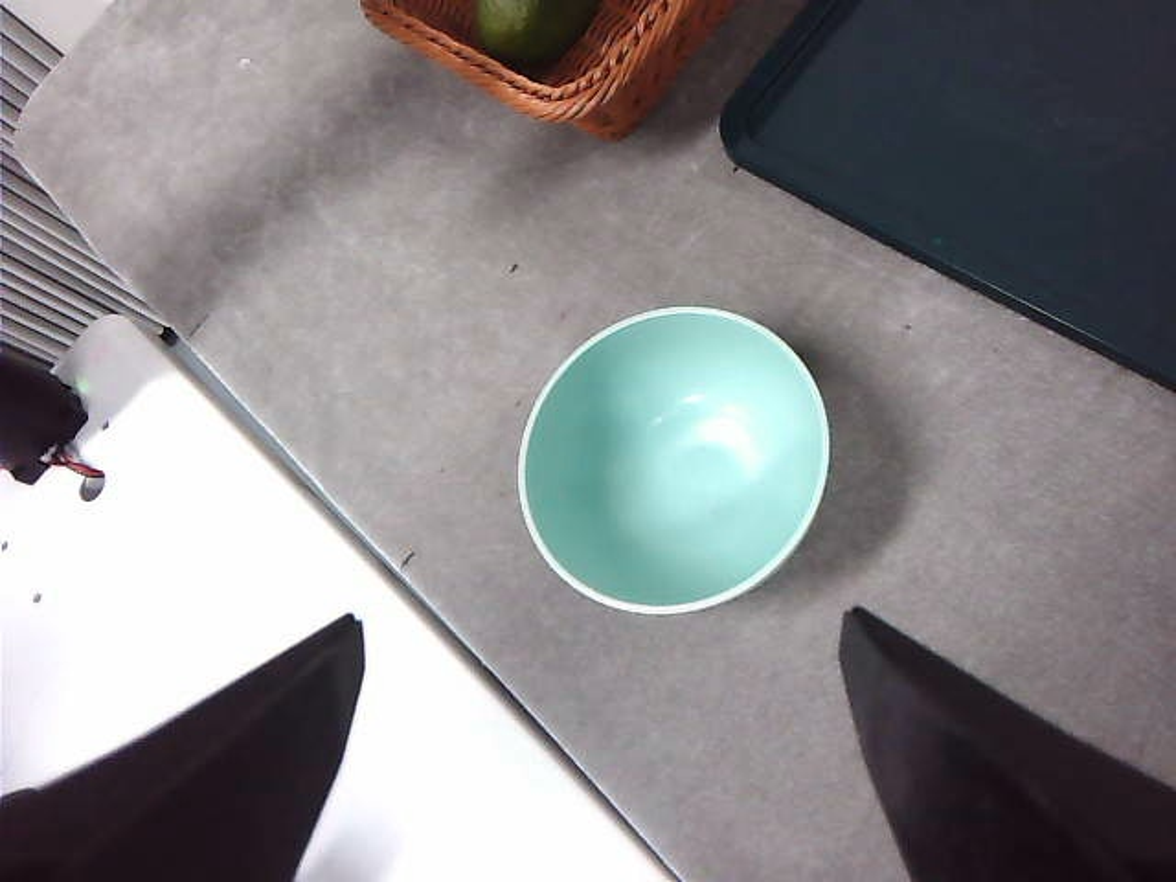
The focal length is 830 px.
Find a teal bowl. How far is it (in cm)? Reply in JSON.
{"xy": [671, 458], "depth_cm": 36.2}
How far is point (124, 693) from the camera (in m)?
0.43
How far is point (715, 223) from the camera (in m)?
0.40
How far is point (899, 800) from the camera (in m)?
0.10
